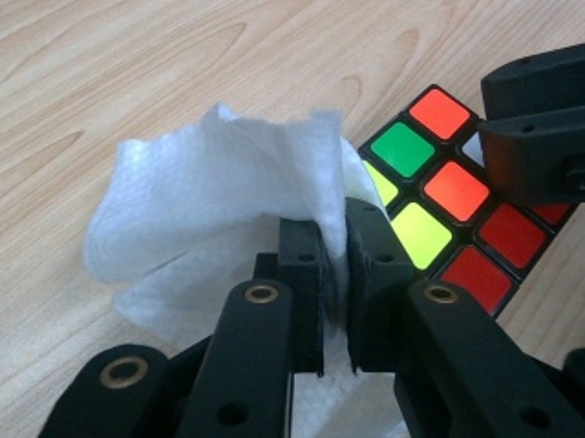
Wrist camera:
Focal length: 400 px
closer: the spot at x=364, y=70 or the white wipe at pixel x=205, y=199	the white wipe at pixel x=205, y=199
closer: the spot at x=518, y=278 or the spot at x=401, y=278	the spot at x=401, y=278
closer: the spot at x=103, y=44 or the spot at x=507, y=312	the spot at x=507, y=312
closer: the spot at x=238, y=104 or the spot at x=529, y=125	the spot at x=529, y=125
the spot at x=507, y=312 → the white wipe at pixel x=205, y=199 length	12.8 centimeters
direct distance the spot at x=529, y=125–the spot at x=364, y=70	11.9 centimeters
